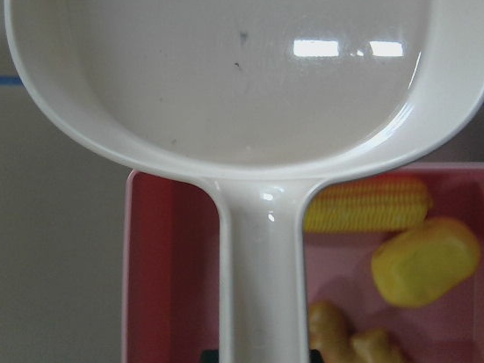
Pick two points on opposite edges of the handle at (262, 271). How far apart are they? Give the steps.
Physical size ≈ 2.7 cm
Edges: (220, 271), (304, 272)
Size in pixels = √((304 - 220)² + (272 - 271)²) = 84 px
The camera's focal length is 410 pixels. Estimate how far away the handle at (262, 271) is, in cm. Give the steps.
Depth = focal length × physical size / size in pixels = 410 × 2.7 / 84 = 13.2 cm
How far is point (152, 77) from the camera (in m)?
0.20
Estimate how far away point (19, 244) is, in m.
0.43
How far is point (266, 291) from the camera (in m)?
0.13
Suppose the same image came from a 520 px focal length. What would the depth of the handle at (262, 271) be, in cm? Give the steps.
Depth = focal length × physical size / size in pixels = 520 × 2.7 / 84 = 16.7 cm
